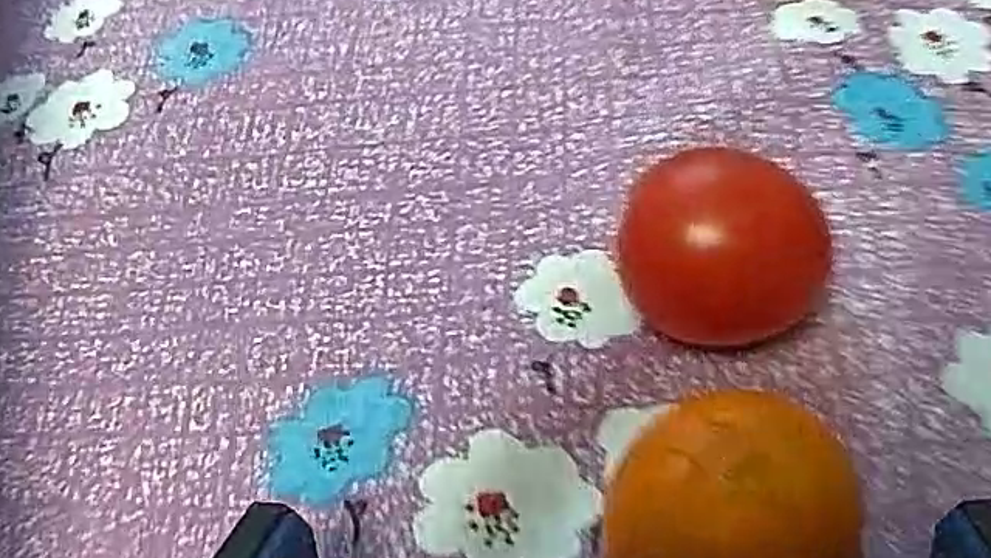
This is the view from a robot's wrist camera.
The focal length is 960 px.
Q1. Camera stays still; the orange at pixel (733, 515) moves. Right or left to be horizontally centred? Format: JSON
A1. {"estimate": "left"}

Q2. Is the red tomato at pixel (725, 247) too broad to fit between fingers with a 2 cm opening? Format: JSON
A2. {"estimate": true}

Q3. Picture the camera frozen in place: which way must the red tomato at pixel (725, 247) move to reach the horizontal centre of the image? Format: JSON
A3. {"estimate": "left"}

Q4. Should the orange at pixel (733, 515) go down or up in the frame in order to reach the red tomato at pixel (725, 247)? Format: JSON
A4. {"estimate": "up"}

